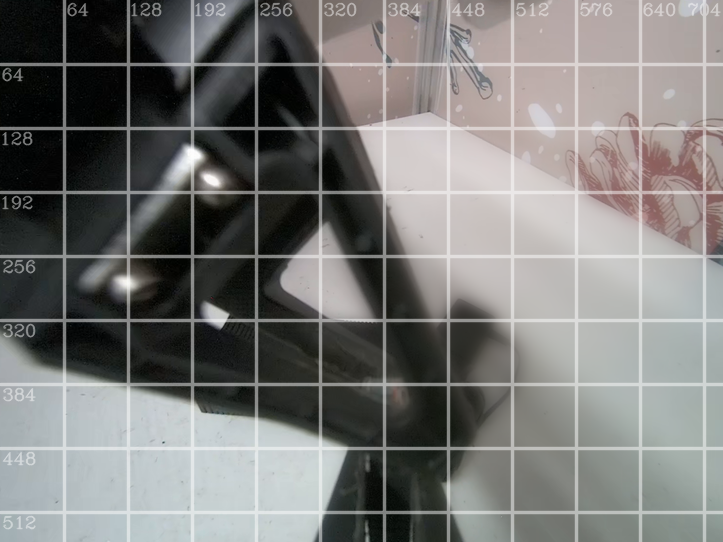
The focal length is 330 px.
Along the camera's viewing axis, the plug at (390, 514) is 3 inches out.
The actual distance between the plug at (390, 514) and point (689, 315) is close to 14 inches.
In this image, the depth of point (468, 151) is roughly 21 inches.
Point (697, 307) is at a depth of 11 inches.
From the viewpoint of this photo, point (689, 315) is 11 inches away.
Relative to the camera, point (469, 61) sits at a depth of 24 inches.
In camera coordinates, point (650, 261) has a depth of 13 inches.
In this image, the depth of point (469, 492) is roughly 8 inches.
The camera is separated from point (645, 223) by 16 inches.
